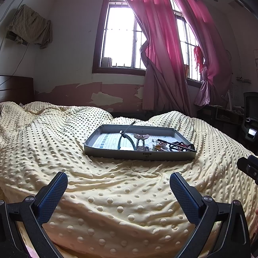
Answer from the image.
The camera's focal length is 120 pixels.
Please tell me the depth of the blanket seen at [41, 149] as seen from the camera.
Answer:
27.1cm
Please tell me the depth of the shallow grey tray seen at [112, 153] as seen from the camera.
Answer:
32.5cm
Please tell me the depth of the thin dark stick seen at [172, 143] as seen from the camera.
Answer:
40.1cm
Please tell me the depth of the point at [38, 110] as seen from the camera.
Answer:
74.1cm
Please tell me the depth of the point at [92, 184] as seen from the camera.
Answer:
19.7cm
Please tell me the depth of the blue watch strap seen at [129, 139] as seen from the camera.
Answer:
34.5cm
